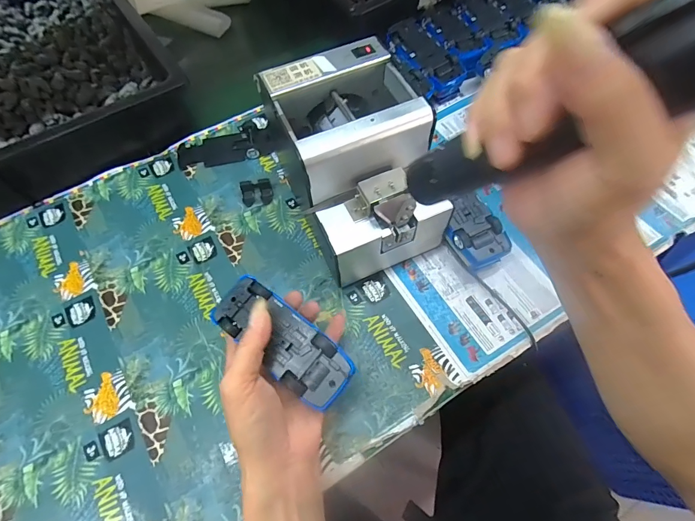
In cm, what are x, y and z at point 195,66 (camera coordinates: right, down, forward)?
(-29.7, -38.0, 73.0)

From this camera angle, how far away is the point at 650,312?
0.694 ft

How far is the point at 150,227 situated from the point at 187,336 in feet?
0.494

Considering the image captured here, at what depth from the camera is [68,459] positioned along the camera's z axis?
342 millimetres

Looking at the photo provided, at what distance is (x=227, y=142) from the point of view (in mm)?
506

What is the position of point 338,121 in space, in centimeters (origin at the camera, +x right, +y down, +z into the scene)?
(-0.8, -13.5, 36.2)

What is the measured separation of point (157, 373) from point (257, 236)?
6.96 inches

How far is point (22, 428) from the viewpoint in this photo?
1.164ft

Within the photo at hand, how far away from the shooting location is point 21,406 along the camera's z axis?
1.193 feet

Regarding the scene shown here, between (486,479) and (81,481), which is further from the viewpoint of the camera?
(486,479)

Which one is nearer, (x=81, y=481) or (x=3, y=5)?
(x=81, y=481)

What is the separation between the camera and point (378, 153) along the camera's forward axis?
1.139 ft

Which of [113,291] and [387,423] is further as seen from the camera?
[113,291]

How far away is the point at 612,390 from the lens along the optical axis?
0.869 feet

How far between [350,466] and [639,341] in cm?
24.3

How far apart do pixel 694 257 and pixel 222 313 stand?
779mm

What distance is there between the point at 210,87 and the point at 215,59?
53 mm

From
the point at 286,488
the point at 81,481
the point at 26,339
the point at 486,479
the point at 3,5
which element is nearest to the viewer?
the point at 286,488

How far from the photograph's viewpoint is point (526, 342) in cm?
37.3

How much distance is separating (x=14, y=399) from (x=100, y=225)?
0.663 feet

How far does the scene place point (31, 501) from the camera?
32.8cm

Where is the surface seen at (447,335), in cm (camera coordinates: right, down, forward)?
(10.2, 7.6, 38.1)

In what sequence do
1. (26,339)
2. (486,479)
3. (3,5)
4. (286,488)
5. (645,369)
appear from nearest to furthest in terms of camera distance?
(645,369), (286,488), (26,339), (486,479), (3,5)
